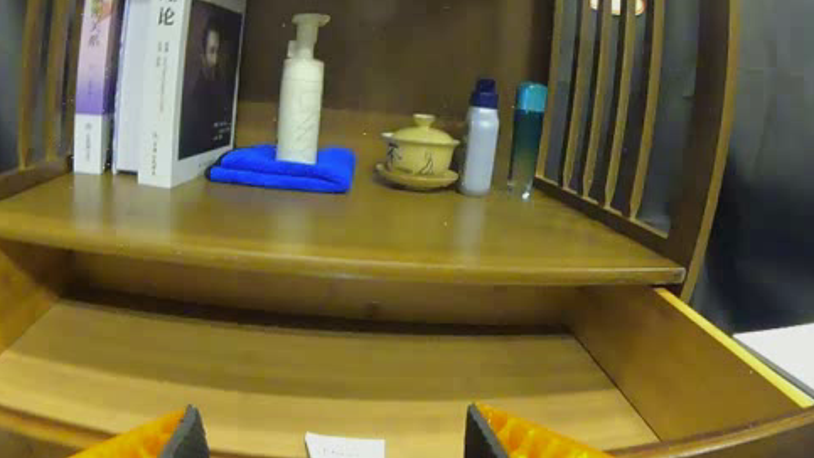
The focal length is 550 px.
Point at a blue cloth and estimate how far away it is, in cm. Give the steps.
Position in the image: (246, 167)
Edges: (217, 164), (355, 171)
Span in the image = √((355 − 217)² + (171 − 164)²) = 138 px
Actual span ≈ 13.4 cm
Distance = focal length × actual span ÷ span in the image = 550 × 13.4 ÷ 138 = 53.4 cm
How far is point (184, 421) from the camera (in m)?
0.131
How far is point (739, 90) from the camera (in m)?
0.958
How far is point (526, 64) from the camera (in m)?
0.660
